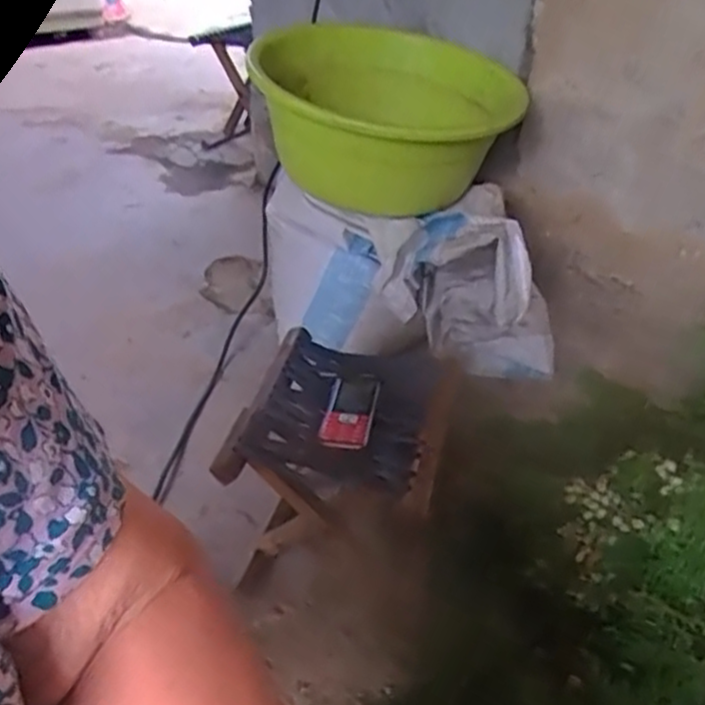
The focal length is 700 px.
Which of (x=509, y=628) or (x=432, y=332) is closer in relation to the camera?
(x=509, y=628)

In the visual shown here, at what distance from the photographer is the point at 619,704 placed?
23.91 inches

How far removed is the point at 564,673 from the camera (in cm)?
67.2

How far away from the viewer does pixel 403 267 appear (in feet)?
3.359

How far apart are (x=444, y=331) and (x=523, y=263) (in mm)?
148

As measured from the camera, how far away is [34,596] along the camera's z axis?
23.9cm

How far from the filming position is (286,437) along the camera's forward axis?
762mm

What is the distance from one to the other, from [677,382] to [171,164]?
4.873ft

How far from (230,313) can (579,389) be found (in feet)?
2.219

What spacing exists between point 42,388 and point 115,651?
10.6cm

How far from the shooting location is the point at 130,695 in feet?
0.862

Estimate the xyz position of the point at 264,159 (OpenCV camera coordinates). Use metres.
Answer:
(-0.237, -0.518, 1.868)

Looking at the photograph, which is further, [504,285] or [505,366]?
[505,366]

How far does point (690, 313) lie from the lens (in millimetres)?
1070

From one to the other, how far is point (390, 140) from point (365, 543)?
0.576 metres

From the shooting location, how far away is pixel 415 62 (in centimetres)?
122.8

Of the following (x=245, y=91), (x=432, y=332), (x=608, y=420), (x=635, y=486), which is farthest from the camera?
(x=245, y=91)

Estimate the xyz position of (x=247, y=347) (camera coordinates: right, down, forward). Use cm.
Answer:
(-19.2, -1.0, 127.3)

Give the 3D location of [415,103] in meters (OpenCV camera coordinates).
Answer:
(0.110, -0.430, 1.205)

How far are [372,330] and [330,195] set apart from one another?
0.235m

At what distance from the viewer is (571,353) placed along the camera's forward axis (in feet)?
4.129

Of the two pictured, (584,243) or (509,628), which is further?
(584,243)

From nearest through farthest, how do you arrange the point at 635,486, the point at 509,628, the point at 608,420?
the point at 509,628, the point at 635,486, the point at 608,420
